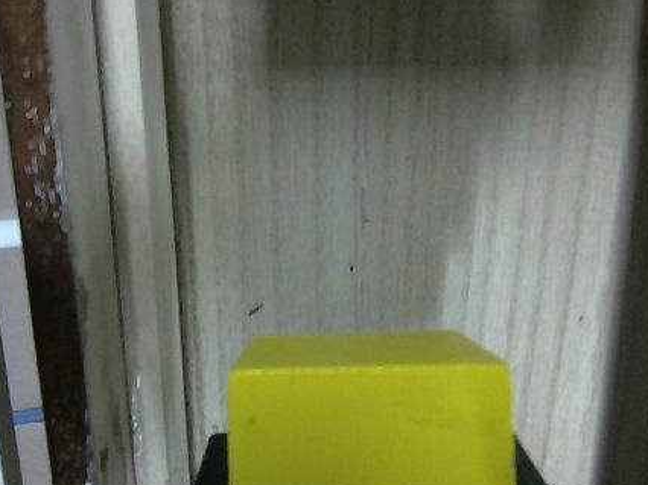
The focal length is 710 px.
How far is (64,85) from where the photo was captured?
0.469 ft

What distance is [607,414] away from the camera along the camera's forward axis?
267mm

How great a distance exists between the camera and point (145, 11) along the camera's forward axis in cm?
17.3

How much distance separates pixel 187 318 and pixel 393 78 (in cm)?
10.0

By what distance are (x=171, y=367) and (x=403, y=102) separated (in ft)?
0.346

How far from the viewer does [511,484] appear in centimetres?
13.4

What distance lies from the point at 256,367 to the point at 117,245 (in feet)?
0.214

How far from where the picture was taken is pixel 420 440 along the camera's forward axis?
0.133 m

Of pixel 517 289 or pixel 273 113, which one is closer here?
pixel 273 113

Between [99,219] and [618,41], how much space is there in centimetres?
15.9

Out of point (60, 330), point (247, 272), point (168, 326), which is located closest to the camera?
point (60, 330)

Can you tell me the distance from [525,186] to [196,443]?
14.2 cm

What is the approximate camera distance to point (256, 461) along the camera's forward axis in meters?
0.132

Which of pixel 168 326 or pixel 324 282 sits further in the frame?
pixel 324 282

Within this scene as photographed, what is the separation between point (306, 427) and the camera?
0.133 meters

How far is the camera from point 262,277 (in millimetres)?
231

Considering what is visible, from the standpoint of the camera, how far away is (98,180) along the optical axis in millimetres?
167

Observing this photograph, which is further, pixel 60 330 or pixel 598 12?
pixel 598 12

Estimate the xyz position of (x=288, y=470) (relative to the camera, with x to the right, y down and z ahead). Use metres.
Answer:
(-0.007, 0.042, 0.133)

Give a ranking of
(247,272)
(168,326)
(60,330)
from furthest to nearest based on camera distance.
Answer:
(247,272) > (168,326) > (60,330)

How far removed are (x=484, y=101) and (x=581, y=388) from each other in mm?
114

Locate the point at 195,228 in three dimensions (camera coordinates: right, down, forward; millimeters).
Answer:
(-40, -4, 221)

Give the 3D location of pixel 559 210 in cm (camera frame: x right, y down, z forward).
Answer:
(7.6, -1.0, 23.2)
